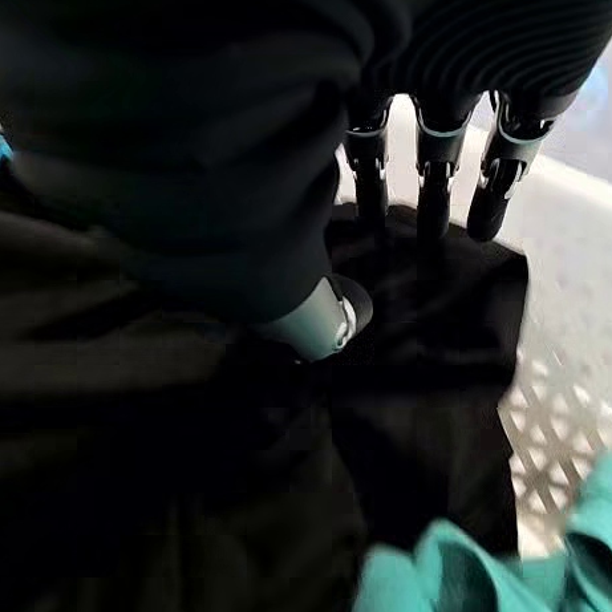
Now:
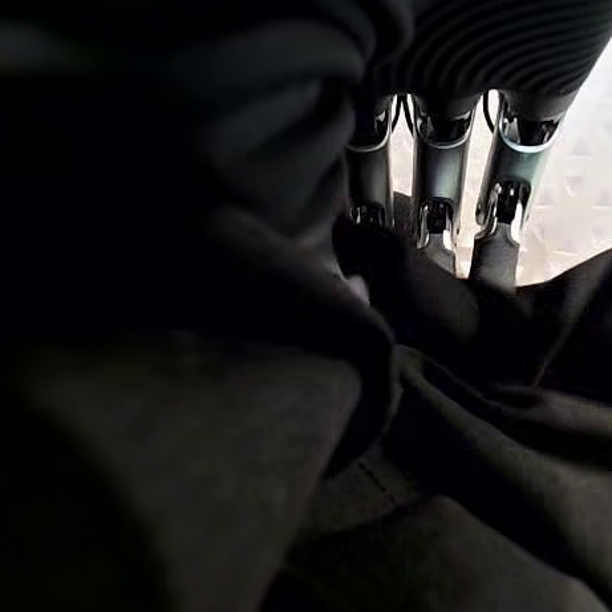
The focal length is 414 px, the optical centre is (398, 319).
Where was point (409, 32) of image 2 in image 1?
on the gripper
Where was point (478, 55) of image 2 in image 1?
on the gripper
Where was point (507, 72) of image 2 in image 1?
on the gripper
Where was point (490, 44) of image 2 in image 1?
on the gripper
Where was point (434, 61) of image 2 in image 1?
on the gripper
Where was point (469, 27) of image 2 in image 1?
on the gripper
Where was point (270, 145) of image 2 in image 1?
on the gripper
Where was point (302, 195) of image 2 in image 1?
on the gripper
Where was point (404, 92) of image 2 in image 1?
on the gripper
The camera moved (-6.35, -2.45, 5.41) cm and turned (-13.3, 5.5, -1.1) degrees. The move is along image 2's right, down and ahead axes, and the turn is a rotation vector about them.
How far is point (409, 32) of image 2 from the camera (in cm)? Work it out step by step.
Same point in image 1: it moves with the camera, so can't triangulate
Depth ~ 6.8 cm
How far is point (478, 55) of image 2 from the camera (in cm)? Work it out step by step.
Same point in image 1: it moves with the camera, so can't triangulate
Depth ~ 7.9 cm
